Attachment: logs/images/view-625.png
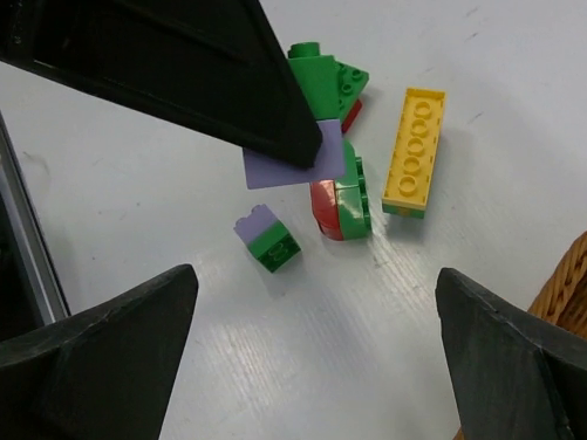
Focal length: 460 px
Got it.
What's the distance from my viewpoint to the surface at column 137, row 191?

roughly 42.9cm

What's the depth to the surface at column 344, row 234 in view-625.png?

roughly 35.3cm

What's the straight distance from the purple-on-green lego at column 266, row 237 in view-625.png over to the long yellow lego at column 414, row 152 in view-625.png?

roughly 12.5cm

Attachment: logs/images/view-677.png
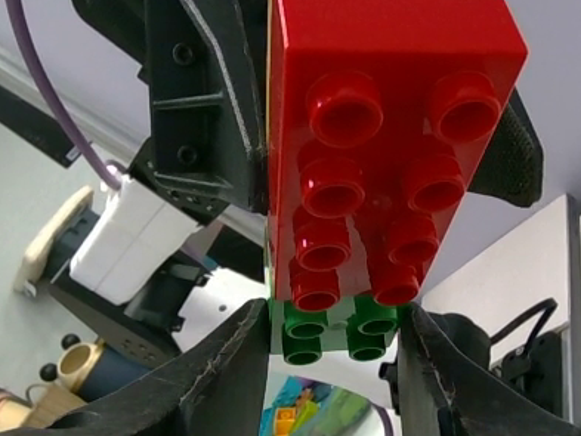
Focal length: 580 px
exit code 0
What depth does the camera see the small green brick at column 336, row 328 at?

roughly 12.8cm

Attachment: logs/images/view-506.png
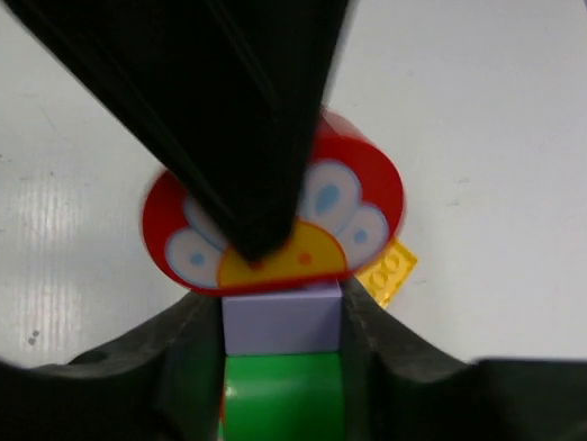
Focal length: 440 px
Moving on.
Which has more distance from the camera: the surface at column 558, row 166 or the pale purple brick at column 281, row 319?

the surface at column 558, row 166

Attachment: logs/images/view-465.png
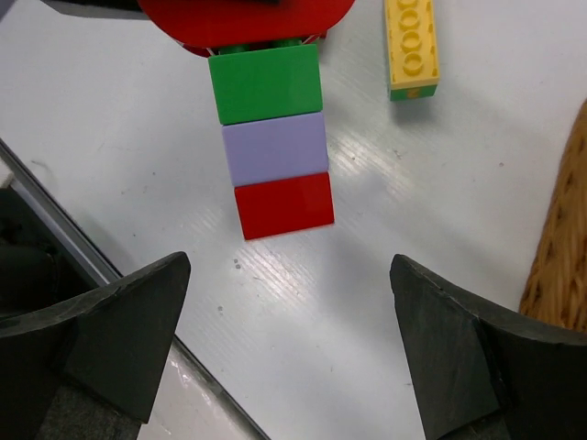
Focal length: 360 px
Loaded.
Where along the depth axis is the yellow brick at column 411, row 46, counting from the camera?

roughly 24.3cm

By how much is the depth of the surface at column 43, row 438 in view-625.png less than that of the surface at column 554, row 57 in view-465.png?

19.1cm

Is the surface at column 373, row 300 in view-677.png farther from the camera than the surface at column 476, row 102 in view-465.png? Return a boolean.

false

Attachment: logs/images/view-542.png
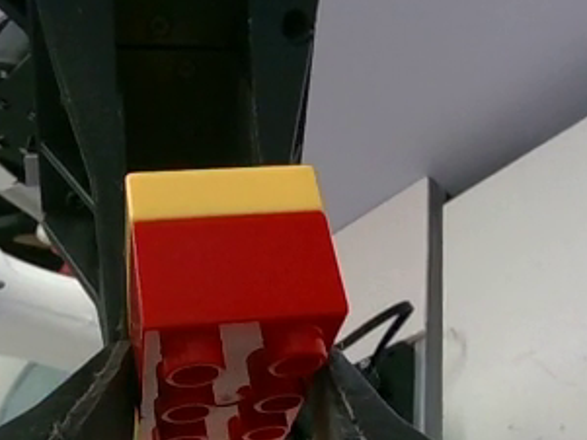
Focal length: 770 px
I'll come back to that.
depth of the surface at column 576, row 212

roughly 56.7cm

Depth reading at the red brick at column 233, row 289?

roughly 11.7cm

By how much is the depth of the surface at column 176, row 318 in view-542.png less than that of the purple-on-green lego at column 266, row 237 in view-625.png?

23.0cm

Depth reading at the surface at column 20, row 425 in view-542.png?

roughly 9.6cm

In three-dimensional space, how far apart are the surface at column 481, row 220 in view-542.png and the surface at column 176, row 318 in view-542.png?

roughly 56.6cm

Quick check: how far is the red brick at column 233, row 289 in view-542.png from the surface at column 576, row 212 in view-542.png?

roughly 49.8cm

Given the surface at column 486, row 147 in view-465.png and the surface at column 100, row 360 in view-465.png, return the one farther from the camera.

the surface at column 486, row 147 in view-465.png

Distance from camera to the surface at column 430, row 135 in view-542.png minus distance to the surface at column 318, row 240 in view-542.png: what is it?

roughly 58.6cm

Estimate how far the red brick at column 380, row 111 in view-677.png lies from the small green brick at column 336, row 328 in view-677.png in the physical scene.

roughly 6.8cm

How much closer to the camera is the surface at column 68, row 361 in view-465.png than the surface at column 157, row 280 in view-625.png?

5.5cm

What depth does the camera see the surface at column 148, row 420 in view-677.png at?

roughly 7.4cm

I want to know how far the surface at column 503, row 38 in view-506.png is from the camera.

roughly 50.2cm

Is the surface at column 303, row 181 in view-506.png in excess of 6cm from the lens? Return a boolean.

true

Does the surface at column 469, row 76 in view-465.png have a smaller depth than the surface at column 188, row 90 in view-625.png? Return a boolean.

false

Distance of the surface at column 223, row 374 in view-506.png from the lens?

roughly 12.0cm

